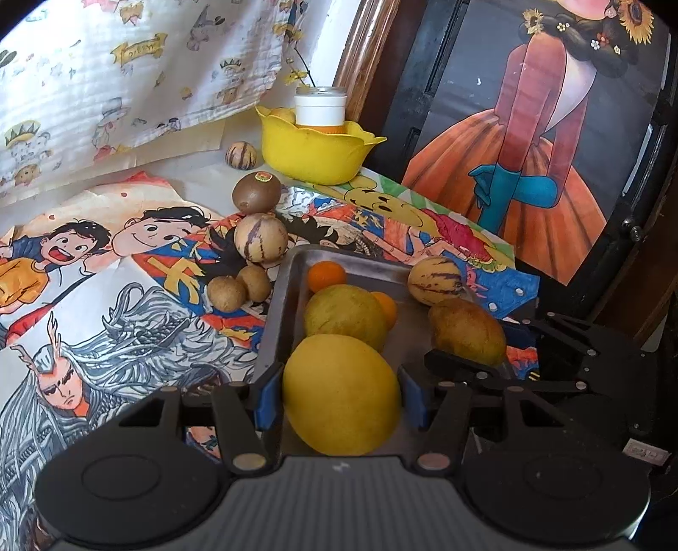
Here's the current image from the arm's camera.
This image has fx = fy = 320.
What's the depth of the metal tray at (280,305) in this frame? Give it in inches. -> 9.0
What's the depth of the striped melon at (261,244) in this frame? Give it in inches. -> 10.4
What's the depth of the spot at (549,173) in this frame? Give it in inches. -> 25.6
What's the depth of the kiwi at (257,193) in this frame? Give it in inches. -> 12.9
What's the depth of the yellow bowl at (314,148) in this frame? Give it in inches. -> 16.6
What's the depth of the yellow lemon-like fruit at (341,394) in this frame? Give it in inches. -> 4.5
